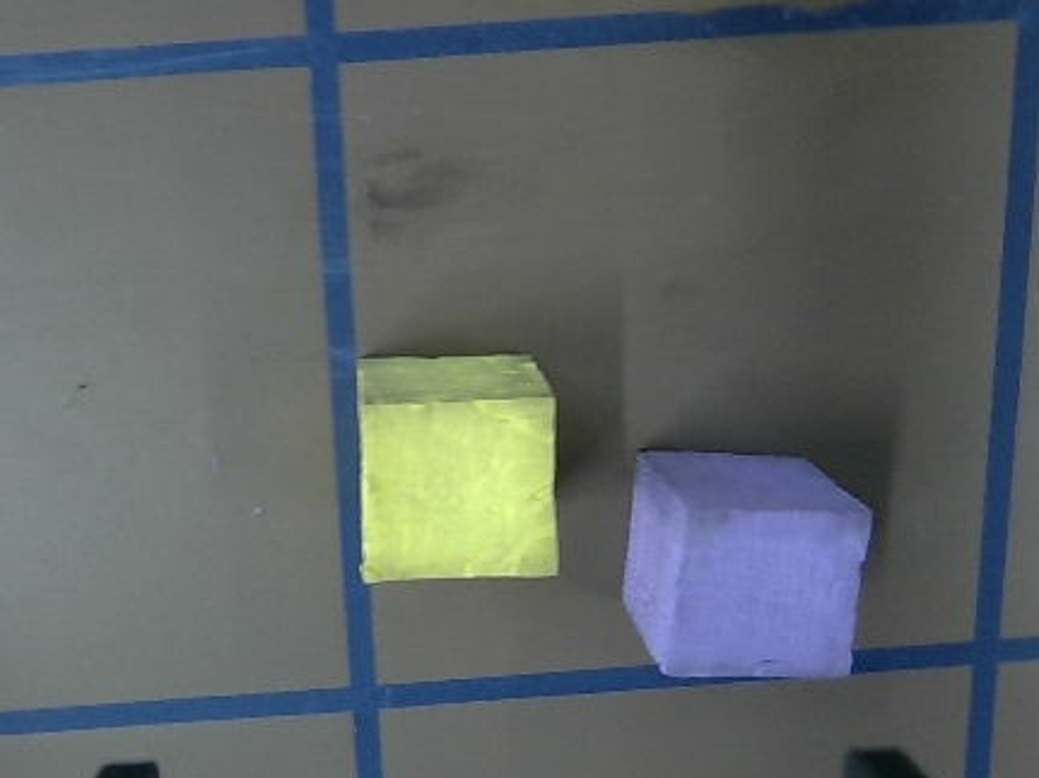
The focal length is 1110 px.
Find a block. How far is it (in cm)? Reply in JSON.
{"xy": [750, 545], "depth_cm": 34.7}
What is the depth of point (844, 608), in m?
0.350
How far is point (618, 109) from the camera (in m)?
0.373
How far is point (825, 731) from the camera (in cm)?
43.3
